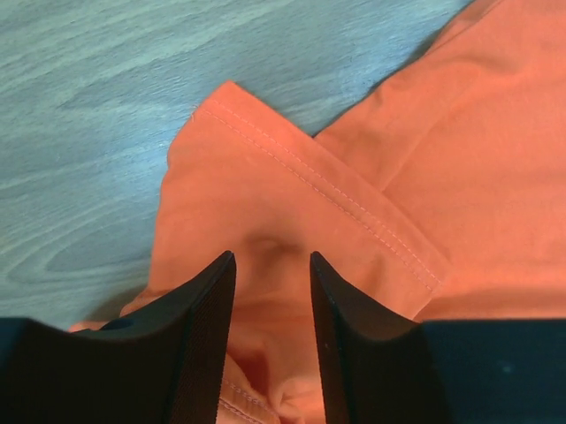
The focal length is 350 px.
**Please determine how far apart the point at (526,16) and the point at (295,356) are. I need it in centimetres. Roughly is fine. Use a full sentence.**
The segment joining the point at (526,16) and the point at (295,356) has a length of 19 centimetres.

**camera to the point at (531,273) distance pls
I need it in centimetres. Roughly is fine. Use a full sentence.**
Relative to the camera, the point at (531,273) sits at a depth of 19 centimetres.

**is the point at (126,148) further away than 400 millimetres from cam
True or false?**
false

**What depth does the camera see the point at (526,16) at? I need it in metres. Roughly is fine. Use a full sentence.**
The estimated depth of the point at (526,16) from the camera is 0.16 metres.

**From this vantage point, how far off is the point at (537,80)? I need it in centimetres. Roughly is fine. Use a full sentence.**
The point at (537,80) is at a depth of 16 centimetres.

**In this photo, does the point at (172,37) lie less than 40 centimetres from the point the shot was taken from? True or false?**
true

